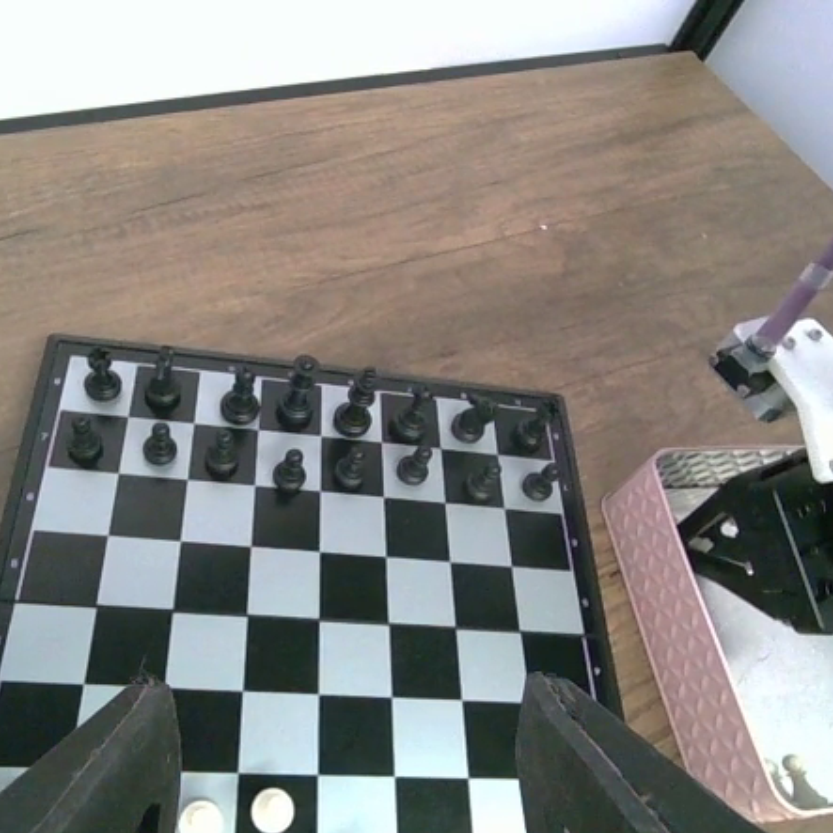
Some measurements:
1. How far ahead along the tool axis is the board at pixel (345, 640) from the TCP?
approx. 7.4 inches
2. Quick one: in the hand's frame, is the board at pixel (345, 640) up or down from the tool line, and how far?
down by 5.4 inches
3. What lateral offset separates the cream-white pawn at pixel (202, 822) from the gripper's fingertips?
left by 2.2 inches
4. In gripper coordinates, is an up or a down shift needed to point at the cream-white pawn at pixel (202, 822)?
down
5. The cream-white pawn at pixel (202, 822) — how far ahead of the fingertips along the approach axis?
approx. 4.7 inches
